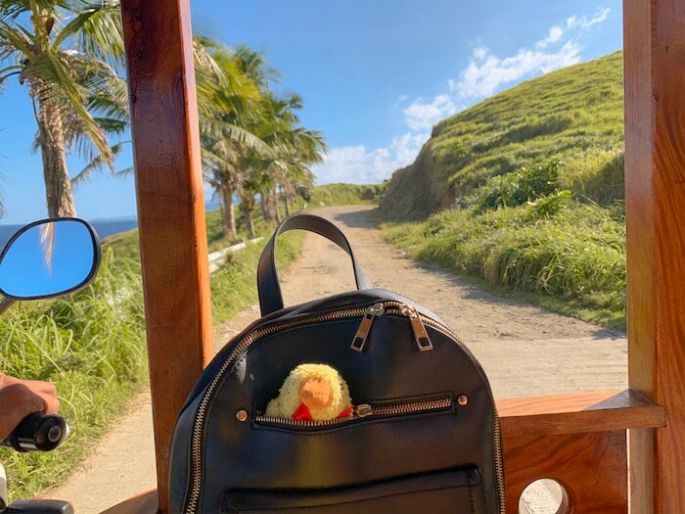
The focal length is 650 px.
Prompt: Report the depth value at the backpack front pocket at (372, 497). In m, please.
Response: Somewhere near 0.521 m.

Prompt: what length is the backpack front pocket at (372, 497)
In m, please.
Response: Best guess, 0.209 m.

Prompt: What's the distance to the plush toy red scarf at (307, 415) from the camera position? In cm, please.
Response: Around 51.3 cm.

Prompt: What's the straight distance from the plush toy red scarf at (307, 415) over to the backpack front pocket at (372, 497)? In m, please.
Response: My estimate is 0.085 m.

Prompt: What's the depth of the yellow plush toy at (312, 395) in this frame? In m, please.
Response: 0.508 m or so.

